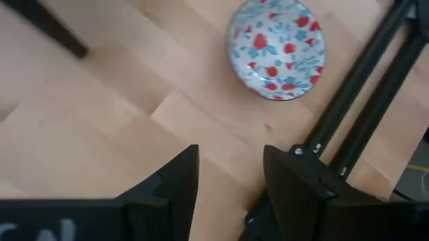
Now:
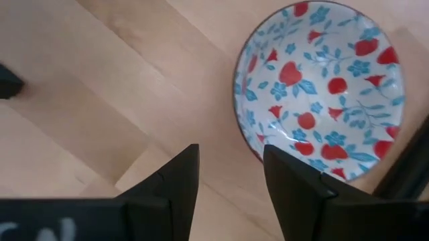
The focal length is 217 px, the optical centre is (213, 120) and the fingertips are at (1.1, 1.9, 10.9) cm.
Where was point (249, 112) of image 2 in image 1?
[236, 64]
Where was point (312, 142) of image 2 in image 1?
[276, 83]
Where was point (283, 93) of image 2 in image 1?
[256, 54]
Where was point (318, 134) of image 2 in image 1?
[279, 79]
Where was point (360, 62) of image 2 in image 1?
[301, 31]
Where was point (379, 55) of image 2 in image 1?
[310, 26]
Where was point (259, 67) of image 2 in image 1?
[240, 36]
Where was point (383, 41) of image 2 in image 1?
[311, 17]
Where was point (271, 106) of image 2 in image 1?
[249, 62]
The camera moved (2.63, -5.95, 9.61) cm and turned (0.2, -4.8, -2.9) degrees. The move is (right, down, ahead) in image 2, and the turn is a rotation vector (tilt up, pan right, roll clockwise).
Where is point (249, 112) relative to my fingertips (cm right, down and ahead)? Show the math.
Match in image 1: (236, 64)
Lens distortion: small
With the camera's turn undone = (236, 64) rotated by (-0.2, 4.8, 2.9) degrees = (257, 66)
Disparity in y = 66 - 112 = -46 px
Pixels from centre = 66 - 120 = -54 px
Depth = (focal length * move down - pixels from centre * move ahead) / disparity = (217 * (-5.95) - (-54) * 9.61) / (-46) = (-1291.15 - (-518.94)) / (-46) = -772.21 / (-46) = 16.8 cm
Right of the camera = (x - centre x) * depth / focal length = (249 - 213) * 16.8 / 217 = 2.8 cm
Down from the camera = (y - centre y) * depth / focal length = (112 - 120) * 16.8 / 217 = -0.6 cm
Offset = (right, down, depth) - fingertips = (2.8, -0.6, 16.8) - (1.1, 1.9, 10.9) = (1.7, -2.5, 5.9) cm
If I closed now, would that point be between the fingertips? no
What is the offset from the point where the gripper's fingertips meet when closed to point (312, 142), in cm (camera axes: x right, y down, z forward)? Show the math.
Match in image 1: (276, 83)
Lens distortion: small
With the camera's turn undone = (276, 83) rotated by (-0.2, 4.8, 2.9) degrees = (298, 87)
Disparity in y = 87 - 142 = -55 px
Pixels from centre = 87 - 120 = -33 px
Depth = (focal length * move down - pixels from centre * move ahead) / disparity = (217 * (-5.95) - (-33) * 9.61) / (-55) = (-1291.15 - (-317.13)) / (-55) = -974.02 / (-55) = 17.7 cm
Right of the camera = (x - centre x) * depth / focal length = (312 - 213) * 17.7 / 217 = 8.1 cm
Down from the camera = (y - centre y) * depth / focal length = (142 - 120) * 17.7 / 217 = 1.8 cm
Offset = (right, down, depth) - fingertips = (8.1, 1.8, 17.7) - (1.1, 1.9, 10.9) = (7.0, -0.1, 6.8) cm
If I closed now, would that point be between the fingertips? no
